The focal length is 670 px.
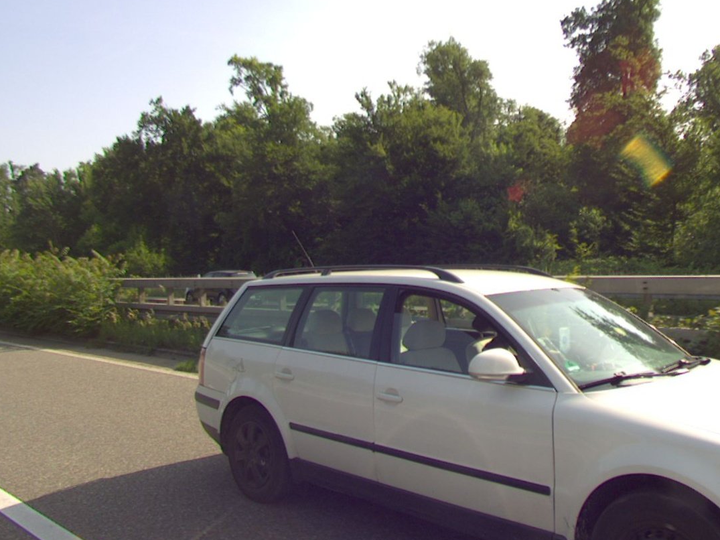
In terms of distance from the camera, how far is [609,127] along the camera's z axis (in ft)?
151

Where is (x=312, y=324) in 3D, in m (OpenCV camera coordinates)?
(-0.39, 0.44, 5.68)

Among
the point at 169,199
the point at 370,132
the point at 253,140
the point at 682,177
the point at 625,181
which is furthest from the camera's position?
the point at 169,199

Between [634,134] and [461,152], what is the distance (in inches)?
442

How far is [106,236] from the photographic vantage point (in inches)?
3239

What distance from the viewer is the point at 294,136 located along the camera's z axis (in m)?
54.1

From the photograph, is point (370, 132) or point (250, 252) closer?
point (370, 132)

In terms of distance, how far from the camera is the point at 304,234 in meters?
56.4

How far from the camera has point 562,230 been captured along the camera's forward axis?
42287 mm

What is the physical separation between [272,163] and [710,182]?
31.1 m

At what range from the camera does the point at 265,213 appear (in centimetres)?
5388

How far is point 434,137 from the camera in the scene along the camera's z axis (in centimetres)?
4590

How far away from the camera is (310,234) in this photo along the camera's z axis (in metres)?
52.9

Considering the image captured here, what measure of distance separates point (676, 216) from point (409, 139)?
1832 cm

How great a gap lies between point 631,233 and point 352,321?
40.1m

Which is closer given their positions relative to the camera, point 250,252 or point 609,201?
point 609,201

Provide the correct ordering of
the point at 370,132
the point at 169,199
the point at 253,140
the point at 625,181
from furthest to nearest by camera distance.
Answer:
the point at 169,199, the point at 253,140, the point at 370,132, the point at 625,181

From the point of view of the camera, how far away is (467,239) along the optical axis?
1627 inches

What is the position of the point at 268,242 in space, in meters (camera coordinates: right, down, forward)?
(-8.05, -2.39, 61.13)

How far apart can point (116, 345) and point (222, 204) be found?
2023 inches

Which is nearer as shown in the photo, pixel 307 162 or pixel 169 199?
pixel 307 162

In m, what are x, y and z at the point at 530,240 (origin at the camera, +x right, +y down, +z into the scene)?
(10.21, -1.70, 39.16)

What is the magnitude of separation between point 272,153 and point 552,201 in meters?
21.6
